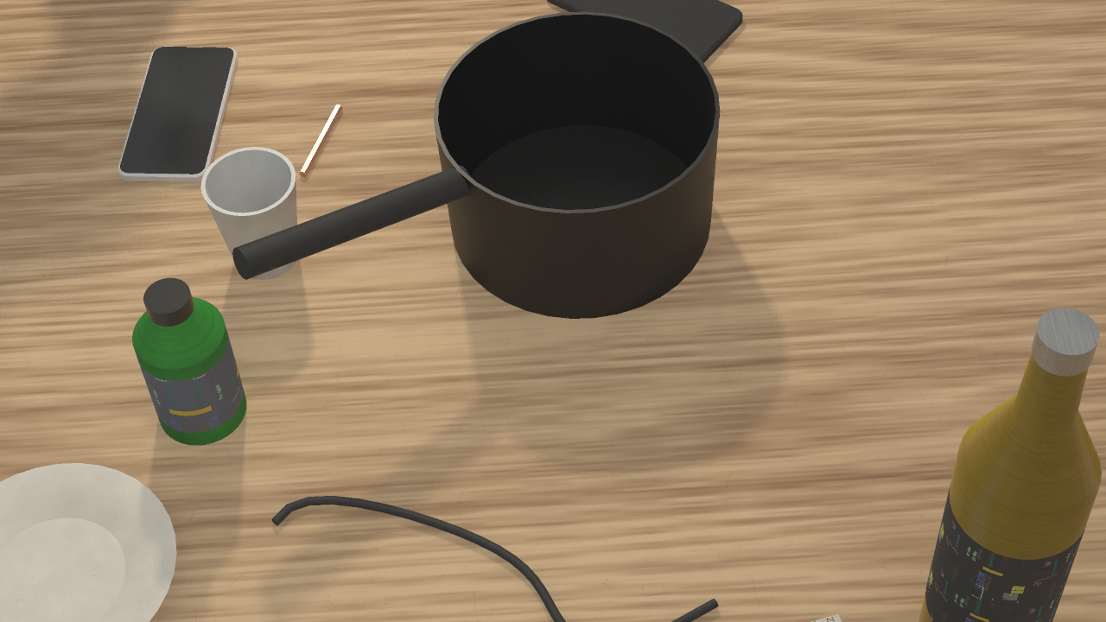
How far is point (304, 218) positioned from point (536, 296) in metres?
0.203

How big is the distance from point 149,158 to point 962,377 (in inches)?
25.01

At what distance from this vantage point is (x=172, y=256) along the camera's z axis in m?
1.346

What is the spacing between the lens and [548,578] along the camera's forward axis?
1.159 meters

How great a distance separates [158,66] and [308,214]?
0.208 meters

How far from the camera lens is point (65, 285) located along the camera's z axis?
1.332 m

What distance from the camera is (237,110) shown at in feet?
4.732

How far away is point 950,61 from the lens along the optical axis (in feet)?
4.744

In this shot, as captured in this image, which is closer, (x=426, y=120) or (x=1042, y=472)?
(x=1042, y=472)

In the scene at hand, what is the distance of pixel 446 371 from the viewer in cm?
126.8

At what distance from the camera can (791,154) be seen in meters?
1.388

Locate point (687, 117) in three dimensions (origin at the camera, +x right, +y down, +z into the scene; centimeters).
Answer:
(10.0, -14.4, 134.2)

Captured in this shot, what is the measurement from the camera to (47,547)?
3.884 feet

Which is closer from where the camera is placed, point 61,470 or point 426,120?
point 61,470

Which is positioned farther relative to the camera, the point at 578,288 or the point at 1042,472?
the point at 578,288

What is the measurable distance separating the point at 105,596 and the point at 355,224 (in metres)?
0.288

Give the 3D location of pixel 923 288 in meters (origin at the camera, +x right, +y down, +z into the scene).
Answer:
(0.266, -0.016, 1.299)
